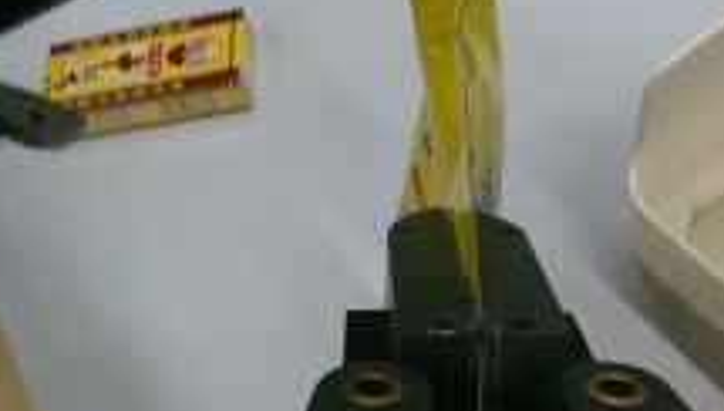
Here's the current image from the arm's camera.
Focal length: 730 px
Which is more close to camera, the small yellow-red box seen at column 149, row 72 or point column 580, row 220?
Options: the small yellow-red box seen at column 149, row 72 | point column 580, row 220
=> point column 580, row 220
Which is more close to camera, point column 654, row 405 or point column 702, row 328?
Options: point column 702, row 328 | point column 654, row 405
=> point column 654, row 405
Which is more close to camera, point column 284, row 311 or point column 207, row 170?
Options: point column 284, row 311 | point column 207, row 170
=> point column 284, row 311
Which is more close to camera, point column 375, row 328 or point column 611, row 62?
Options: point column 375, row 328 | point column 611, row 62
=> point column 375, row 328
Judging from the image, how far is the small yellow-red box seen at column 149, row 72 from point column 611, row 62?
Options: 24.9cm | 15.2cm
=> 24.9cm
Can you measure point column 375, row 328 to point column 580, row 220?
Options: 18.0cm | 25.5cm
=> 25.5cm
